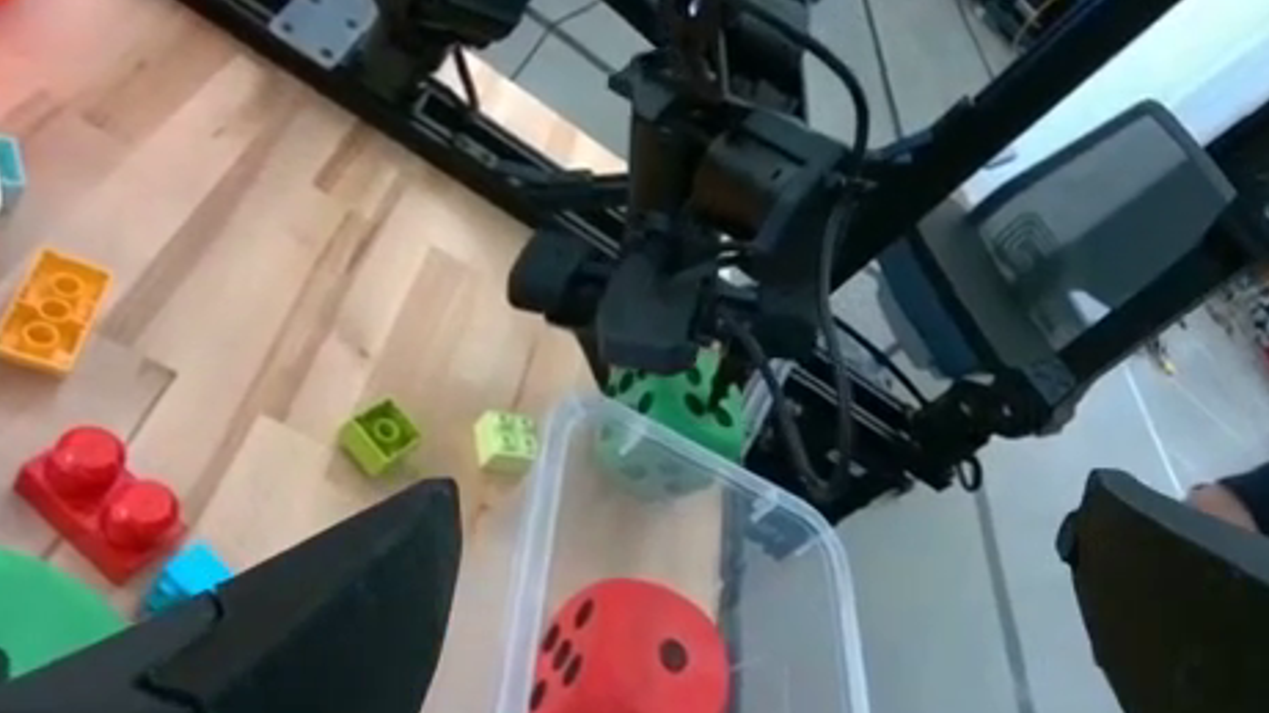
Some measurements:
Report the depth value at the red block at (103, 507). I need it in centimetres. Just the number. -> 37.1
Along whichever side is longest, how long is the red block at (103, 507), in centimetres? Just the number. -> 6.1
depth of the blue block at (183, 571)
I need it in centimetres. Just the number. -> 37.1
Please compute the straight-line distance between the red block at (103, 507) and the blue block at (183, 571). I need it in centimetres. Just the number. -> 4.3
